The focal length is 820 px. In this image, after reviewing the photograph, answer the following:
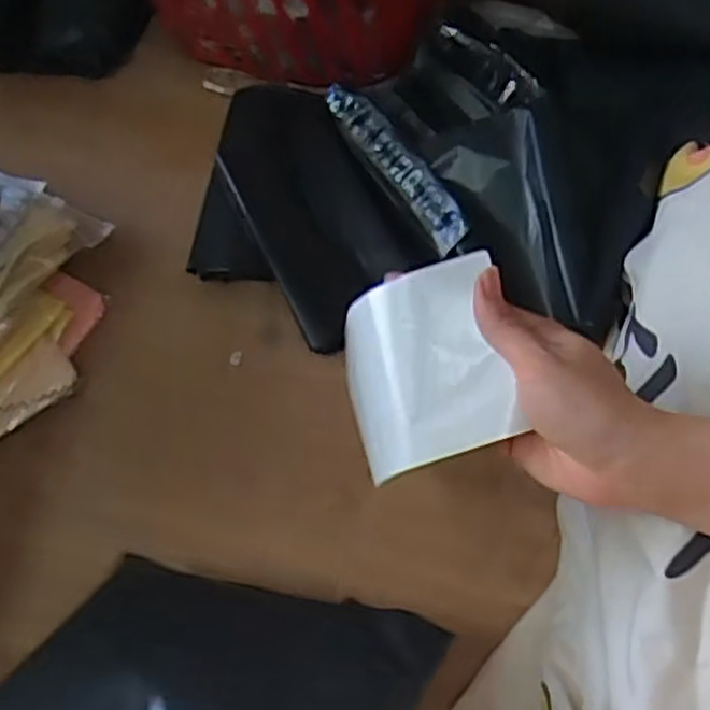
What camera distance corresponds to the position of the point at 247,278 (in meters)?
0.702

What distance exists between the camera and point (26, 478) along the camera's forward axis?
2.165 ft

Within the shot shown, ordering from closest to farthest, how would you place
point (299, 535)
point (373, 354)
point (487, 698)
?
point (373, 354) < point (487, 698) < point (299, 535)

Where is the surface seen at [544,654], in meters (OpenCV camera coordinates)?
(0.125, 0.196, 0.528)

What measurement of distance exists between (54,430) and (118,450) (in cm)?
5.5

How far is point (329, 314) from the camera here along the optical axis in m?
0.668

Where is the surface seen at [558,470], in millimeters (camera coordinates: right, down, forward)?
(102, 57, 401)

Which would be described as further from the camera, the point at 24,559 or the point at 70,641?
the point at 24,559

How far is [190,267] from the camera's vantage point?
71.5cm

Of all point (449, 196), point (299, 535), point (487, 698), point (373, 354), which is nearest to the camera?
point (373, 354)

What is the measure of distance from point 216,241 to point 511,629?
0.392m

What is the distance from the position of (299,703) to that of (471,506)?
0.227 m

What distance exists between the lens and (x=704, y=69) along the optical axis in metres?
0.649

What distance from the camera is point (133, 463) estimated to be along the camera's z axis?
2.163ft

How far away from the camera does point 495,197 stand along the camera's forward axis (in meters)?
0.661

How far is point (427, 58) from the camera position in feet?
2.327

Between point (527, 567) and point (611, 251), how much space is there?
25.2cm

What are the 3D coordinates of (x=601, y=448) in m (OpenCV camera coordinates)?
(0.115, 0.043, 0.372)

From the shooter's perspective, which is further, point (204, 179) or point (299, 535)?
point (204, 179)

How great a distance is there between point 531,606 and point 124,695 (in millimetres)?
269

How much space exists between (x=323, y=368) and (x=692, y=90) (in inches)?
14.76

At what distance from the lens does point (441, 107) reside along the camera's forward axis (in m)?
0.699

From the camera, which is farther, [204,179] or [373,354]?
[204,179]
